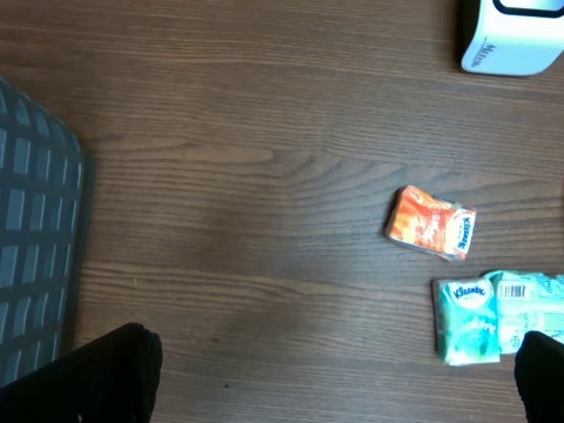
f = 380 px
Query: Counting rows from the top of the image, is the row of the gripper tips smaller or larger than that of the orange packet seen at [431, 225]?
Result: The row number is larger for the gripper tips.
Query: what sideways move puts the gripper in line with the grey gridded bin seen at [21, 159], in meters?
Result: Measured sideways from the fingers, the position of the grey gridded bin seen at [21, 159] is 0.201 m left.
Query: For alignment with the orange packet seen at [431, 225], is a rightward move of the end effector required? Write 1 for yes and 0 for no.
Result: 1
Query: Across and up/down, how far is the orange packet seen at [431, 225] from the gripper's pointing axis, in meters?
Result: Aligning the claw with the orange packet seen at [431, 225] in the gripper frame takes 0.087 m right and 0.090 m down.
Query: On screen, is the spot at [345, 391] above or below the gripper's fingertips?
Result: The spot at [345, 391] appears below the gripper's fingertips in the picture.
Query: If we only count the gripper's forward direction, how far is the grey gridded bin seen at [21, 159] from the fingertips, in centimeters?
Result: Projected onto the approach axis, the distance from the fingertips to the grey gridded bin seen at [21, 159] comes to 16.2 cm.
